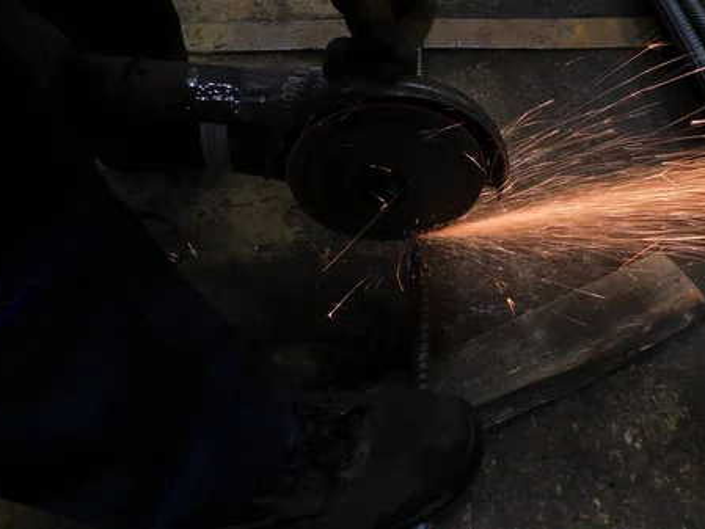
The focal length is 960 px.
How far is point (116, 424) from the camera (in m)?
0.618
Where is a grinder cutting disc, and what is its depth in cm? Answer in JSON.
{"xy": [396, 160], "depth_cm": 76.4}
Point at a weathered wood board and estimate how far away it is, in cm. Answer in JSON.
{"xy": [570, 341], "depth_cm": 87.0}
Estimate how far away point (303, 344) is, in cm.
89.1
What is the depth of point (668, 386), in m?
0.875
